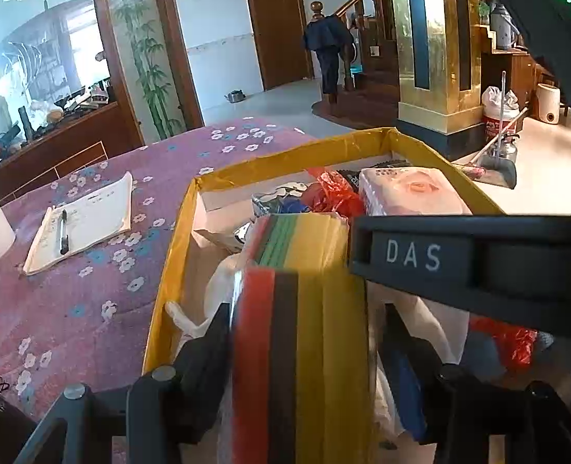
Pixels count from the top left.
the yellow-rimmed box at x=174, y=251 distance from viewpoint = 9 in.
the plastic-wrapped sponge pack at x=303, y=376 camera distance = 4 in.
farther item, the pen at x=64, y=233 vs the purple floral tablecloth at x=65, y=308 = The pen.
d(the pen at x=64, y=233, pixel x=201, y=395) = 17 in.
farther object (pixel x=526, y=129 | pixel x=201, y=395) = Pixel x=526, y=129.
